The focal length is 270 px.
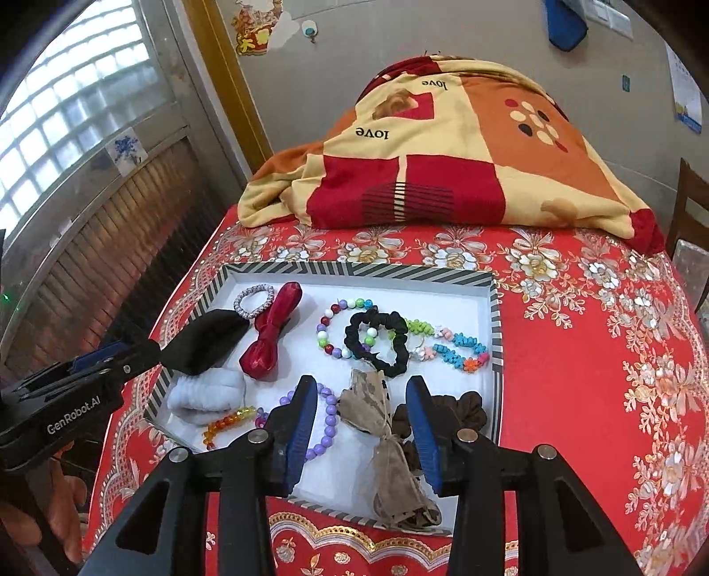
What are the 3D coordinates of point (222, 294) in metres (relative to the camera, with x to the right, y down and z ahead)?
(-0.179, -0.026, 0.333)

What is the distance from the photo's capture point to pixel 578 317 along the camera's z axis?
0.743ft

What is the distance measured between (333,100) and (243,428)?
2.421 ft

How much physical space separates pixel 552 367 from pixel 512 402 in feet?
0.185

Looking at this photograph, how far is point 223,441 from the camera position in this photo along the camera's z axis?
22.4 cm

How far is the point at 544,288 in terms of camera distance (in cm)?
25.8

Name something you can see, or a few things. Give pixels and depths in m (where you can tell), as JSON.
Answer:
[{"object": "striped-rim tray", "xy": [354, 268], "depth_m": 0.286}, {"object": "brown scrunchie", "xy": [469, 406], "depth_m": 0.183}, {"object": "black scrunchie", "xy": [377, 341], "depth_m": 0.262}, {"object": "purple bead bracelet", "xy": [330, 420]}, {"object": "beige bow", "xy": [372, 403], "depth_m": 0.195}]

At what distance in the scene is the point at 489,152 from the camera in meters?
0.320

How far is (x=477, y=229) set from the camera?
0.332m

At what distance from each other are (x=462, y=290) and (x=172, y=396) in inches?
12.19

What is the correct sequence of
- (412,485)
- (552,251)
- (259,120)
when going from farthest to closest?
(259,120)
(552,251)
(412,485)

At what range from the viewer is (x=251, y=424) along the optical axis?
0.757 feet

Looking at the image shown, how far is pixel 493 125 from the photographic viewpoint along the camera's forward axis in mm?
340

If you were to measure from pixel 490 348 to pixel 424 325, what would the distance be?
0.066 m

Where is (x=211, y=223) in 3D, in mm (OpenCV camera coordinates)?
(-363, -225, 588)

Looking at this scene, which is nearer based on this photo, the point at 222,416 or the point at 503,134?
the point at 222,416

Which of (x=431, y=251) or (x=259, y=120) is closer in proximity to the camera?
(x=431, y=251)

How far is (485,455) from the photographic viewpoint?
0.218 feet
